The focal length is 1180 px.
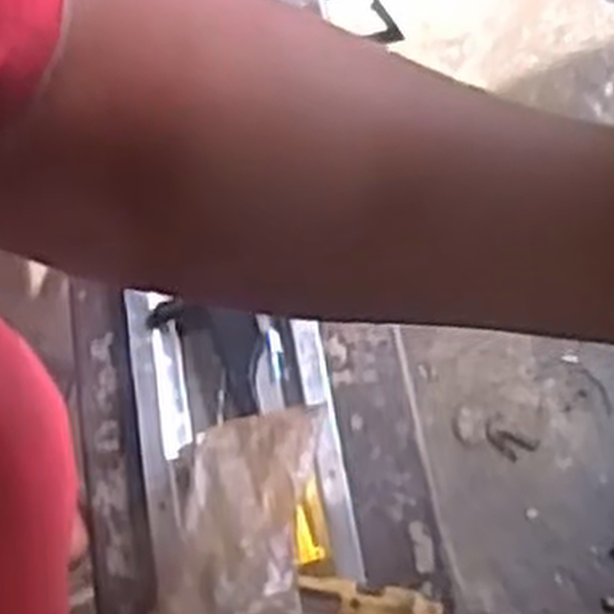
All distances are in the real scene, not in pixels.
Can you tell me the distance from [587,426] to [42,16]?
123.5 cm

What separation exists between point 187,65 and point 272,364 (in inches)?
26.46

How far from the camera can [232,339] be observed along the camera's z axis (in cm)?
101.4

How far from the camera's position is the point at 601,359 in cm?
153.1

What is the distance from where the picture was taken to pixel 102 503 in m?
0.975

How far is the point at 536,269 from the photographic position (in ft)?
1.211

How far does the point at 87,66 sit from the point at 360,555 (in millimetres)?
646

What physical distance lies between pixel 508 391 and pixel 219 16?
1.216 m

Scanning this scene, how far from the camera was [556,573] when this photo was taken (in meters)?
1.368

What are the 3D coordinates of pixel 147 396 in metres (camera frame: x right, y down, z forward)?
(-0.129, 0.071, 1.001)

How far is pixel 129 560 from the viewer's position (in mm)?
956

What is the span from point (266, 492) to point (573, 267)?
533 millimetres

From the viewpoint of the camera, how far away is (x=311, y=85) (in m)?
0.359

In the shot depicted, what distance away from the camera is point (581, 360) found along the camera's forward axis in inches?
60.27

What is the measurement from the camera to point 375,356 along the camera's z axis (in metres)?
1.019

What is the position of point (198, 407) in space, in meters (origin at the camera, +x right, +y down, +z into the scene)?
(-0.091, 0.084, 1.050)

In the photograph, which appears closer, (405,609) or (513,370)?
(405,609)

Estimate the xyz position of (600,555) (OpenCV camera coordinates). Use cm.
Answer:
(34.0, 28.6, 137.6)

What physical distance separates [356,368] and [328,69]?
0.666 m
